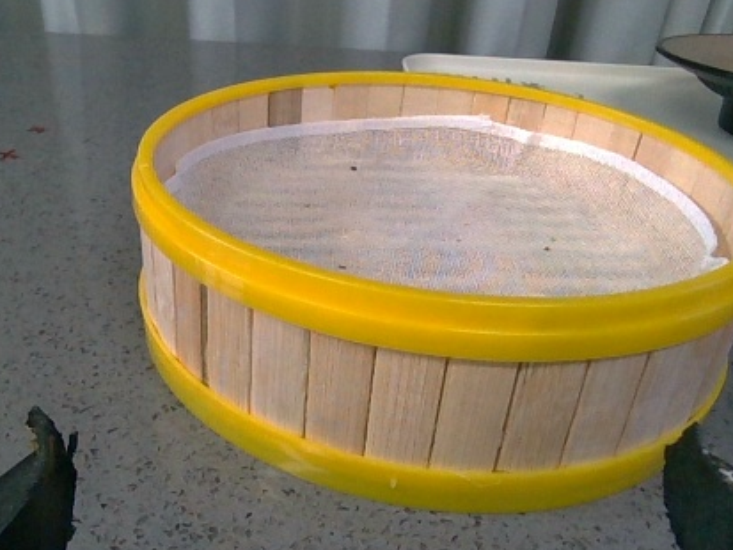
| estimated depth of the spot at (123, 291) (m) | 0.285 |
| the spot at (517, 526) depth value (m) | 0.197 |
| the spot at (472, 428) range from camera (m) | 0.185 |
